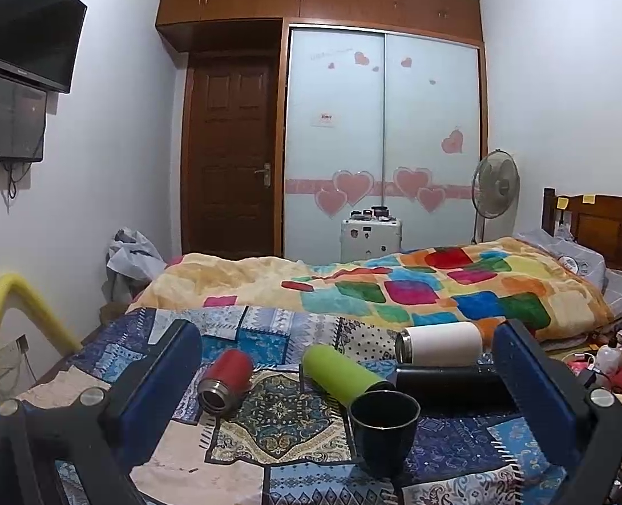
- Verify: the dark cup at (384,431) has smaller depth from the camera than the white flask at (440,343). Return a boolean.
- True
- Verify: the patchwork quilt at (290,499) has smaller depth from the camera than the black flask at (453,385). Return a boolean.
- True
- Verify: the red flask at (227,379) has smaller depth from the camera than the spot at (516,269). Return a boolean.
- True
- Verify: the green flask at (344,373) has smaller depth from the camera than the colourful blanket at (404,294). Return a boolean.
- True
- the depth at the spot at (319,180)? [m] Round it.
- 2.39 m.
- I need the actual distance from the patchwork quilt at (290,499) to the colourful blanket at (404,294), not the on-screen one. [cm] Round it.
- 82 cm.
